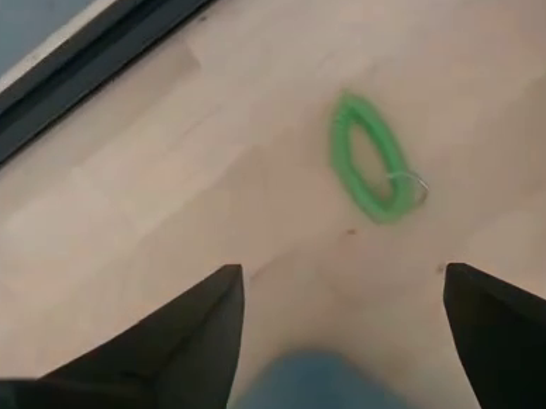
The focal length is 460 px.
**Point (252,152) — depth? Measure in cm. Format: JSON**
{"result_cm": 20.6}

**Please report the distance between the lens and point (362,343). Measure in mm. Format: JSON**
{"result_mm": 227}

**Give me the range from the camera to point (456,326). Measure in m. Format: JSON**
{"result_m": 0.097}

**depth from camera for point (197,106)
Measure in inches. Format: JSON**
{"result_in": 7.9}

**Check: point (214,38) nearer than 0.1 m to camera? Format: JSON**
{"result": false}

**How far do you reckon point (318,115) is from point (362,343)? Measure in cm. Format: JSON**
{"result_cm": 11.5}

